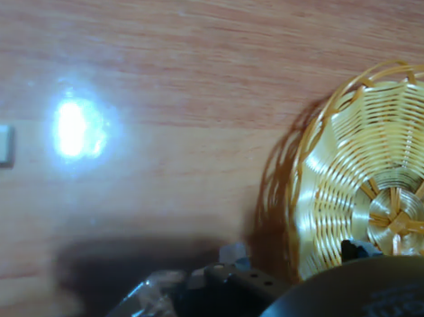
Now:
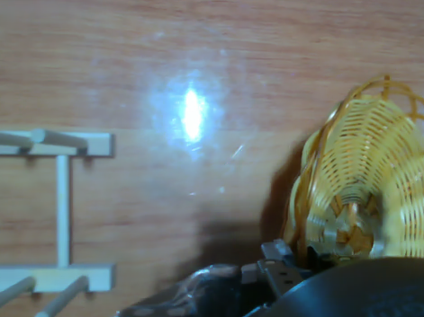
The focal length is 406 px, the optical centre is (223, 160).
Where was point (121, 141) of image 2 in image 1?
[25, 140]
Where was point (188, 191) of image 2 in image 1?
[136, 216]
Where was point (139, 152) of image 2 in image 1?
[56, 157]
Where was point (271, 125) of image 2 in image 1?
[248, 120]
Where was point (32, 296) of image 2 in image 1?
out of view
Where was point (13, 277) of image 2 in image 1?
out of view
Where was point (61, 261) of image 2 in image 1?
out of view
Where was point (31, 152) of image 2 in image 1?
out of view
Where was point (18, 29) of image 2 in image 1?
out of view
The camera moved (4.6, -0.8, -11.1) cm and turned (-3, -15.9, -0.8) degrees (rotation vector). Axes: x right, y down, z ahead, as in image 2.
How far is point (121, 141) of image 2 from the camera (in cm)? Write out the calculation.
Match in image 1: (25, 140)
Lens distortion: small
With the camera's turn undone = (25, 140) rotated by (3, 15.9, 0.8) degrees = (151, 119)
Shift in x = 151 - 121 = 30 px
Pixels from centre = 151 - 223 = -72 px
Depth = (focal length * move right - pixels from centre * move ahead) / shift = (406 * 4.6 - (-72) * (-11.1)) / 30 = (1867.6 - 799.2) / 30 = 1068.4 / 30 = 35.6 cm
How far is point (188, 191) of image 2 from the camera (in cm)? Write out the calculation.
Match in image 1: (136, 216)
Lens distortion: small
With the camera's turn undone = (136, 216) rotated by (3, 15.9, 0.8) degrees = (250, 193)
Shift in x = 250 - 188 = 62 px
Pixels from centre = 250 - 223 = 27 px
Depth = (focal length * move right - pixels from centre * move ahead) / shift = (406 * 4.6 - 27 * (-11.1)) / 62 = (1867.6 - (-299.7)) / 62 = 2167.3 / 62 = 35.0 cm
